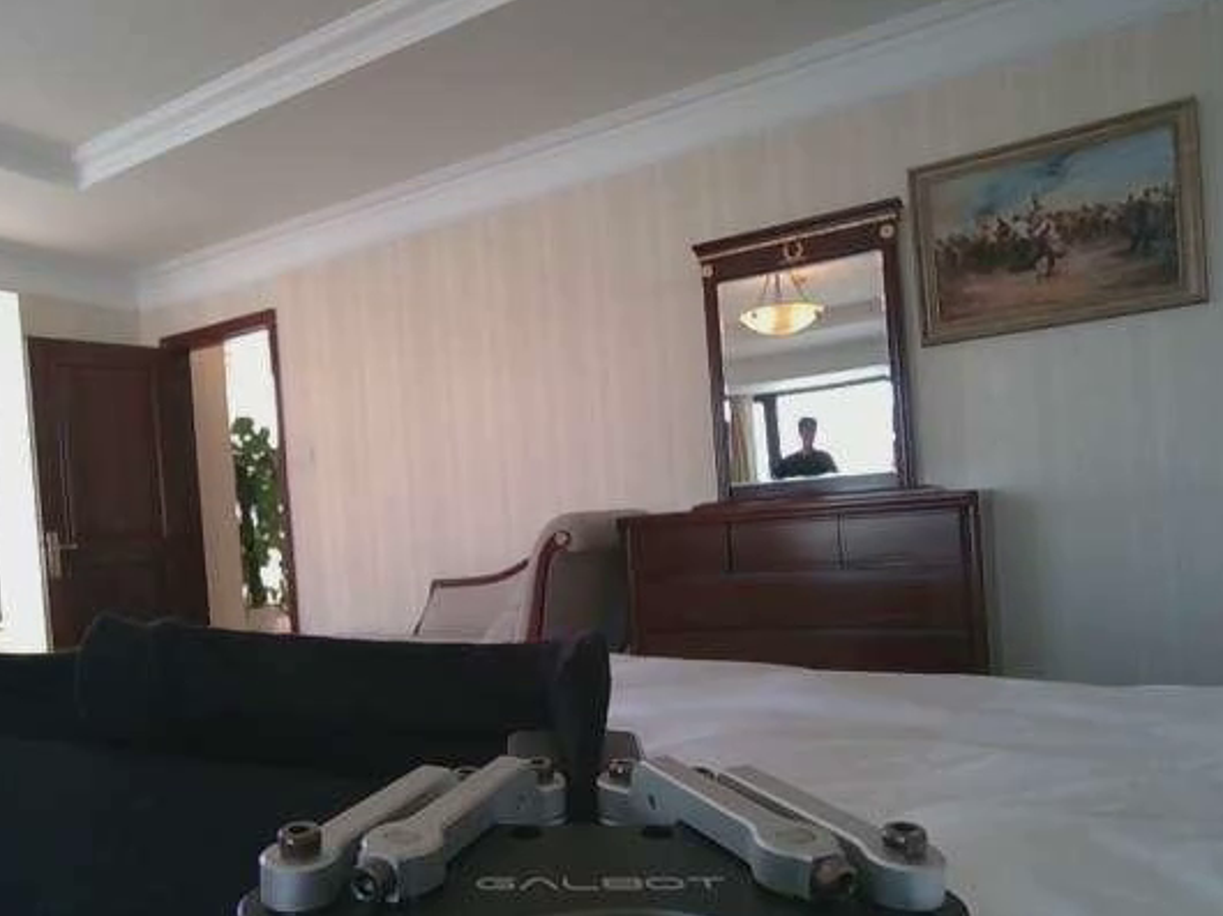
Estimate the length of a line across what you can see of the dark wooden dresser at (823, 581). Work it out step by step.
Actual size ≈ 111.4 cm
Edges: (628, 581), (981, 581)
Size in pixels = 981 − 628 = 353 px
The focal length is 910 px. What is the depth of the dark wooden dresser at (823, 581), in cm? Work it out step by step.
Depth = focal length × actual size ÷ size in pixels = 910 × 111.4 ÷ 353 = 287.2 cm
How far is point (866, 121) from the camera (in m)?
3.139
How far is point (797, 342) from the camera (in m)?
3.263
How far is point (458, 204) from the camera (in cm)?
404.6
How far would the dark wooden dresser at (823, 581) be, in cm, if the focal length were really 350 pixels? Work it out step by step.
Depth = focal length × actual size ÷ size in pixels = 350 × 111.4 ÷ 353 = 110.5 cm
